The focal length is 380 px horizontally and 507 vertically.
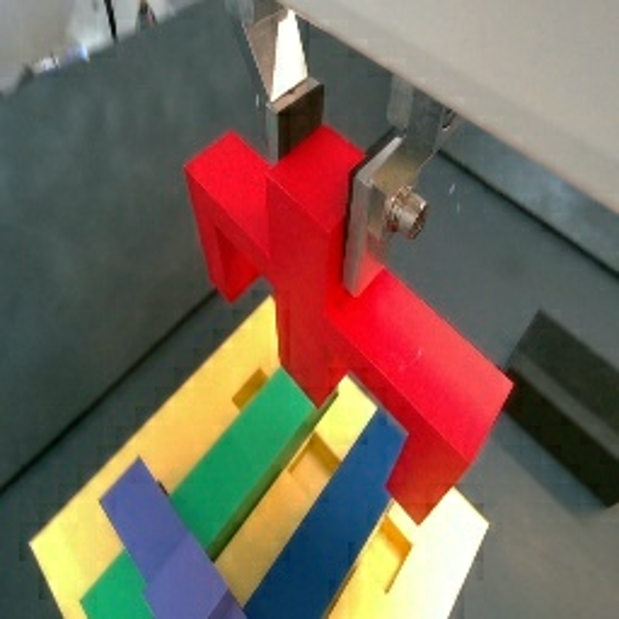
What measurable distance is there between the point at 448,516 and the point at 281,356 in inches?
6.78

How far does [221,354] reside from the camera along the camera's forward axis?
0.33 meters

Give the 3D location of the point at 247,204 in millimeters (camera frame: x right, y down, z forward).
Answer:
(-25, -37, 173)

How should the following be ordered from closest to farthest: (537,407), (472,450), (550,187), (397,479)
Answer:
(472,450), (397,479), (537,407), (550,187)

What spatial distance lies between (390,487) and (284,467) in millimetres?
132

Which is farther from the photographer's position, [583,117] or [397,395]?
[397,395]

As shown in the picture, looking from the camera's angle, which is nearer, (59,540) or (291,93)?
(291,93)

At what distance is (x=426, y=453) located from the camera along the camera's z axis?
5.44 inches

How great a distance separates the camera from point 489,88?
62mm

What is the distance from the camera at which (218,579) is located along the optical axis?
0.619ft

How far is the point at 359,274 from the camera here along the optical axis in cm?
13.1

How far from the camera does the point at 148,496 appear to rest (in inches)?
9.21

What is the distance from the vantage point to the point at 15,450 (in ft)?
1.05

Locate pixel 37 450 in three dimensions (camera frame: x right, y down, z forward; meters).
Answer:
(-0.233, 0.092, 0.329)

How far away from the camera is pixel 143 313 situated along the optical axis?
0.38 metres

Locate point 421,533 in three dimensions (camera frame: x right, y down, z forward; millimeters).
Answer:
(86, 120, 271)

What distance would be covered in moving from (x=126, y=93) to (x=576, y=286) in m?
0.53

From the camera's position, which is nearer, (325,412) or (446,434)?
(446,434)

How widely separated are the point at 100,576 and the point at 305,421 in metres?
0.15

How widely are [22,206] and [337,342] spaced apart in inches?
12.41

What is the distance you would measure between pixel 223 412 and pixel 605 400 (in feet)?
1.20

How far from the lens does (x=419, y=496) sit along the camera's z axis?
158 mm

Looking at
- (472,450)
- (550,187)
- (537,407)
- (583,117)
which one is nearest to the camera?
(583,117)
